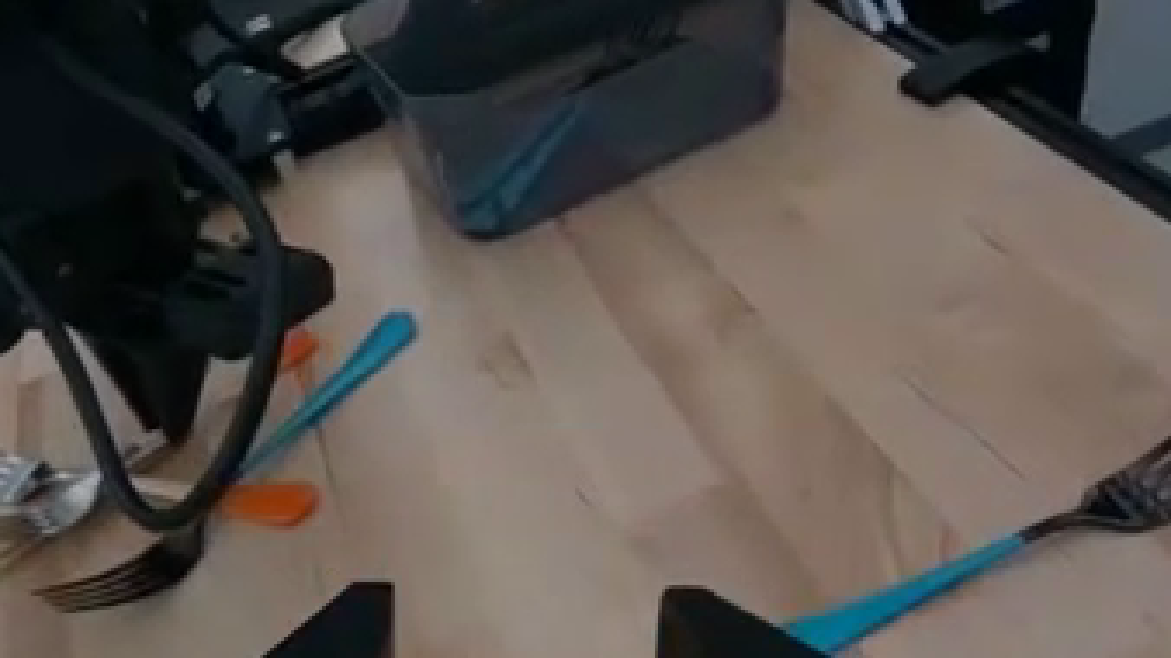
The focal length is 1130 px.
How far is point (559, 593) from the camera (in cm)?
37.9
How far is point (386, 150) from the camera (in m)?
0.641
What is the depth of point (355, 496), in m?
0.441
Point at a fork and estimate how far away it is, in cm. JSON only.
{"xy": [164, 562], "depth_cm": 44.1}
